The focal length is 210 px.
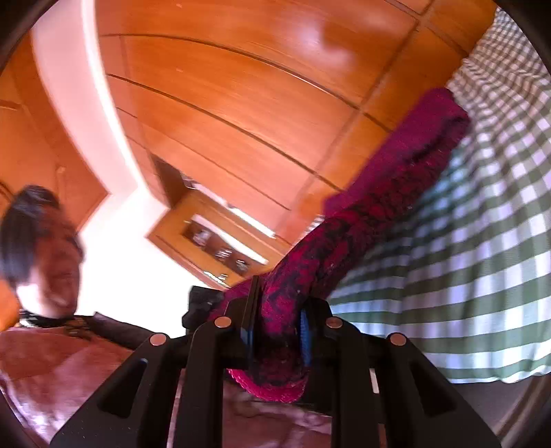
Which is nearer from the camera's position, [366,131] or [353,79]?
[353,79]

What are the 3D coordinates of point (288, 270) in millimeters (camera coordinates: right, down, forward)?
(7, 19, 103)

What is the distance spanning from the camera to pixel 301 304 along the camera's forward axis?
95mm

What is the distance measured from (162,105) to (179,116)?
0.464ft

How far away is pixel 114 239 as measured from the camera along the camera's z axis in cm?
223.7

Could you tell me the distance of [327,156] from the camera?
30.86 inches

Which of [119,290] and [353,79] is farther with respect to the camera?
[119,290]

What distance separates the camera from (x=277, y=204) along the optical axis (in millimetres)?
1197

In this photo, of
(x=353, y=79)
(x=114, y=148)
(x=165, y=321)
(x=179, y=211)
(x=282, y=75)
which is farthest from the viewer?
(x=179, y=211)

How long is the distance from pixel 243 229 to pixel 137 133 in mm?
1898

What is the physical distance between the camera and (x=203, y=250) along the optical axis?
269.7cm

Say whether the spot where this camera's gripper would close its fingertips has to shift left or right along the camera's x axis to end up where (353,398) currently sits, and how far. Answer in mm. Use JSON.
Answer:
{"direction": "right", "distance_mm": 22}

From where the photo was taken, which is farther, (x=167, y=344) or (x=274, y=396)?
(x=274, y=396)

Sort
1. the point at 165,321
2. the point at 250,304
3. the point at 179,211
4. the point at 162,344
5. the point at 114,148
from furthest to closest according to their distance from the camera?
1. the point at 179,211
2. the point at 165,321
3. the point at 114,148
4. the point at 250,304
5. the point at 162,344

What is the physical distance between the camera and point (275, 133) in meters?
0.80

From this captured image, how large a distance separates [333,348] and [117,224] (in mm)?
3070

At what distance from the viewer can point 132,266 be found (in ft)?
7.43

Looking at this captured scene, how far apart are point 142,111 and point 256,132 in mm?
877

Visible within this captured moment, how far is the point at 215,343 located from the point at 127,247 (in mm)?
2927

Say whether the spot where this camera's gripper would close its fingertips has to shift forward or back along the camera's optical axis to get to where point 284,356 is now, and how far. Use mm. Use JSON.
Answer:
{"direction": "back", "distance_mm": 37}

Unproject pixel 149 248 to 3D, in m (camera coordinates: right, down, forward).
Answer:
(-1.609, 0.230, 2.404)

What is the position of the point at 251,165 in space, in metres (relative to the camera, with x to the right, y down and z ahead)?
(-0.113, -0.328, 1.027)

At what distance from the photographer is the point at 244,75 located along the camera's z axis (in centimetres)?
62.3

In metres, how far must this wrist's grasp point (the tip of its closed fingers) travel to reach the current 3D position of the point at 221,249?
2.78

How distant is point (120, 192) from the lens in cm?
230.1

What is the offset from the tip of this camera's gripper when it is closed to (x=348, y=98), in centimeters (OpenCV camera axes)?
(22.9, -44.9, 41.6)

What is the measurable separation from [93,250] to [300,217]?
2727 mm
